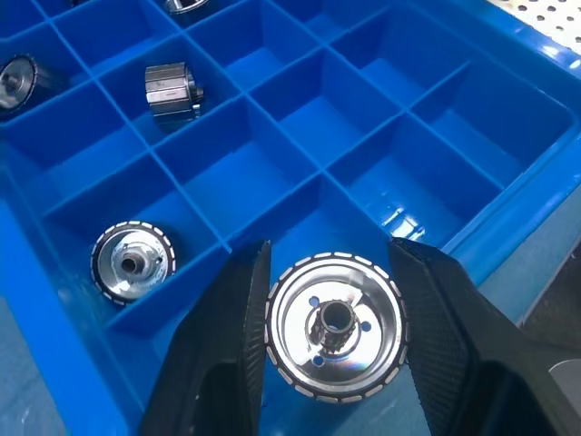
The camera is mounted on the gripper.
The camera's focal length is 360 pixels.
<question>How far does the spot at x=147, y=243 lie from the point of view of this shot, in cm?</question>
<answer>15.9 centimetres</answer>
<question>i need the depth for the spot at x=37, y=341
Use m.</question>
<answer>0.108 metres</answer>
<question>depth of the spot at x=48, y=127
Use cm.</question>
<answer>17.7 centimetres</answer>
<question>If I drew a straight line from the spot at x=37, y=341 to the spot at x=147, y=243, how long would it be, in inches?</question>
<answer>2.3 inches</answer>
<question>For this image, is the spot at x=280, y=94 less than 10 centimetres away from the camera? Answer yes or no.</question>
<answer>no</answer>
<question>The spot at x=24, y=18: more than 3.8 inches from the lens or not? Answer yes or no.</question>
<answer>yes</answer>
